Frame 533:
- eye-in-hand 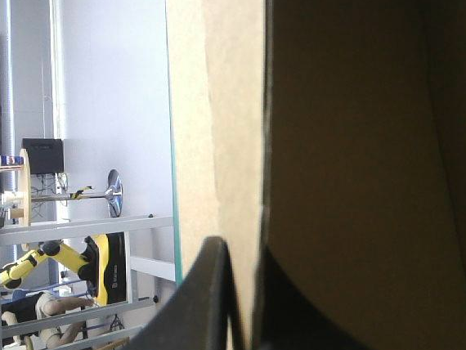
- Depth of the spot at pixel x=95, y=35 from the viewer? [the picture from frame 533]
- I'd say 3.42 m.
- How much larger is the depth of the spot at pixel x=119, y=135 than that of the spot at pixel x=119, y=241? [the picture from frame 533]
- 0.43 m.
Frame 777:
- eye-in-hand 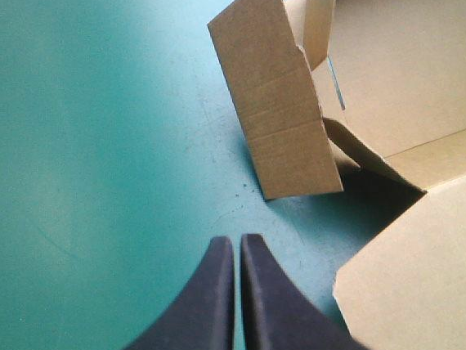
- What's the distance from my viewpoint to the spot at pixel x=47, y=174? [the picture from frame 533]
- 4.12 m.
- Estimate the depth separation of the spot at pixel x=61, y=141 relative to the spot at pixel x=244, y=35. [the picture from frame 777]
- Roughly 0.12 m farther from the camera.
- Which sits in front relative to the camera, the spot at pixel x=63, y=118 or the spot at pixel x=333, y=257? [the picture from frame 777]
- the spot at pixel x=333, y=257
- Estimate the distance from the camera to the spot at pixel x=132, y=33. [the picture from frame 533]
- Around 2.81 m.
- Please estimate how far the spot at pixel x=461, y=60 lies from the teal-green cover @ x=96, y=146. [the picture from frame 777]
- The distance is about 0.41 m.
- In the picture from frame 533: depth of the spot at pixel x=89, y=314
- Somewhere near 2.18 m.
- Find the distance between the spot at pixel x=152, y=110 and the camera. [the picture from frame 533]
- 2.60 m from the camera.
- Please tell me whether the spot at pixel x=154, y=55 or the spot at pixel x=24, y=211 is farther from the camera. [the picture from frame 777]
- My answer is the spot at pixel x=154, y=55.
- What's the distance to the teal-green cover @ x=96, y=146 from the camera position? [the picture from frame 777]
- The camera is 0.43 m from the teal-green cover @ x=96, y=146.
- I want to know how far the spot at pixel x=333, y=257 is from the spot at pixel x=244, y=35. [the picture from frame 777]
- Roughly 0.20 m in a straight line.
